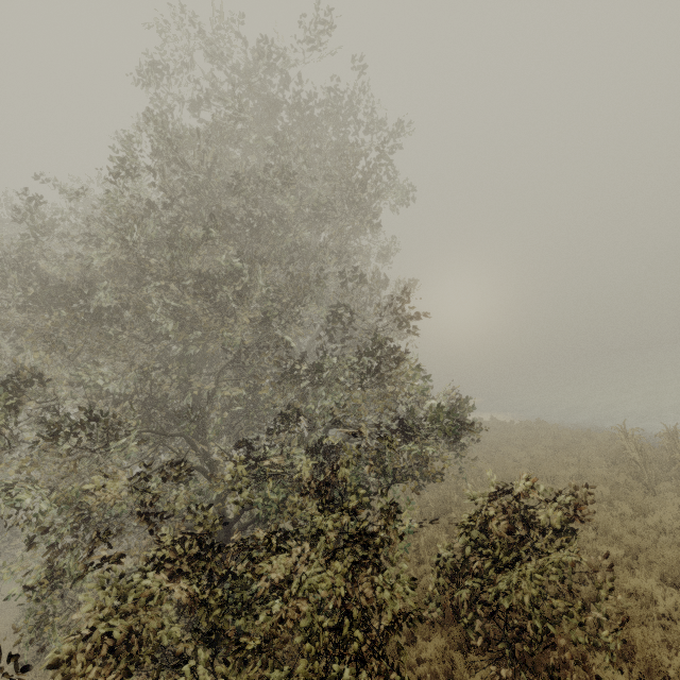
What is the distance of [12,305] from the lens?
6801 millimetres

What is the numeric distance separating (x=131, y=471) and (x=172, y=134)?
792 cm

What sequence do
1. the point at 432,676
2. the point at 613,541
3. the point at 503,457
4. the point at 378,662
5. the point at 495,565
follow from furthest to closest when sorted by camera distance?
1. the point at 503,457
2. the point at 613,541
3. the point at 432,676
4. the point at 495,565
5. the point at 378,662

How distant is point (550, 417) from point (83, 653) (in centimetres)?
2933

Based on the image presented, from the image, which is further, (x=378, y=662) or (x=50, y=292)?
(x=50, y=292)

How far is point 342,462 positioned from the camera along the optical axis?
5.16 m

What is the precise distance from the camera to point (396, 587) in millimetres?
4477

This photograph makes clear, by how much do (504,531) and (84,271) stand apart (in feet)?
33.2

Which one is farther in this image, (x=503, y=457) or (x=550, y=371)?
(x=550, y=371)

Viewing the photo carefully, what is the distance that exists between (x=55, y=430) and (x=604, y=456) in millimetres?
18853

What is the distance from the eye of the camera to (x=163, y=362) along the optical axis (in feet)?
30.5

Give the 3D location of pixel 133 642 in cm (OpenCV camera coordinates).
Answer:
(-192, 281, 316)

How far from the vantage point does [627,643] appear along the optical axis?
6066 mm

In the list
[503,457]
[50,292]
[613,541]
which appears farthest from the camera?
[503,457]

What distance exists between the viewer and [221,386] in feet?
29.3

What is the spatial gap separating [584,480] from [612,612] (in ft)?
25.0

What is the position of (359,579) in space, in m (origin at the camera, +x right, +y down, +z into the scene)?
(0.26, 3.17, 4.50)

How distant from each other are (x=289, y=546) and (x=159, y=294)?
536cm

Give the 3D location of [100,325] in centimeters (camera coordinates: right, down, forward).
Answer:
(-513, -31, 729)

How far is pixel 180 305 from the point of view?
7.42m

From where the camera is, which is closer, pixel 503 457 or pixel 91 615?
pixel 91 615

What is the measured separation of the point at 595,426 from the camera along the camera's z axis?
20.5 m
